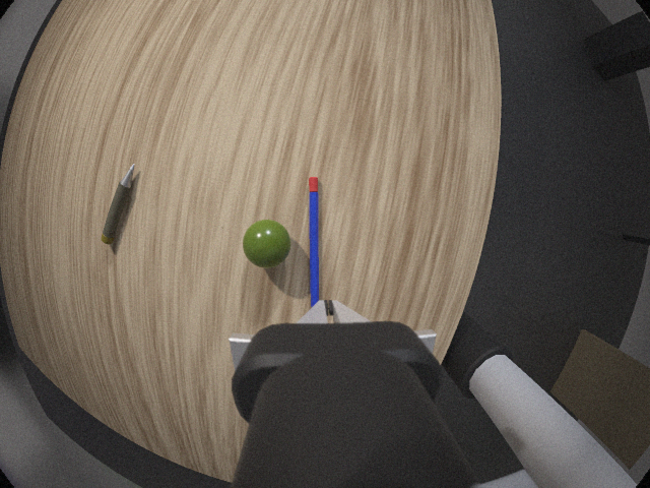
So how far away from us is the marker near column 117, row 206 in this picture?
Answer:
20.8 cm
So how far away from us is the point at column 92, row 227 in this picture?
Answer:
22.6 cm
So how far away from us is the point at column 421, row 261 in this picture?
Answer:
23.8 cm
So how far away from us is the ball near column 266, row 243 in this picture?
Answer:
19.0 cm
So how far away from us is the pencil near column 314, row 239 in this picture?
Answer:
22.5 cm
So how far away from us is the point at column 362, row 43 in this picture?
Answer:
20.1 cm
